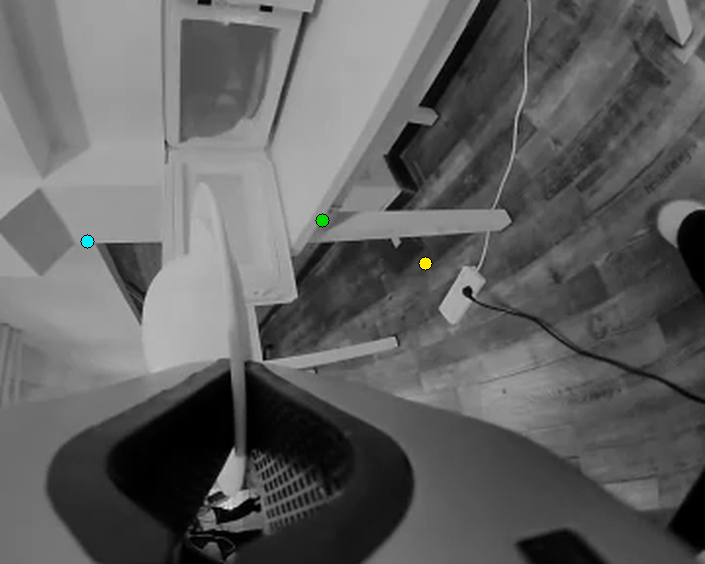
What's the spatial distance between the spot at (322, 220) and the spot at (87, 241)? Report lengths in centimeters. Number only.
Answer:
109.5
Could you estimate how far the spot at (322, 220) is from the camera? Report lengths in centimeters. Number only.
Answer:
52.6
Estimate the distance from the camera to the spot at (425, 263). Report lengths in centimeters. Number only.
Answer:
131.3
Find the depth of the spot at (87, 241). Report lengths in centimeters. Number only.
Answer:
89.7
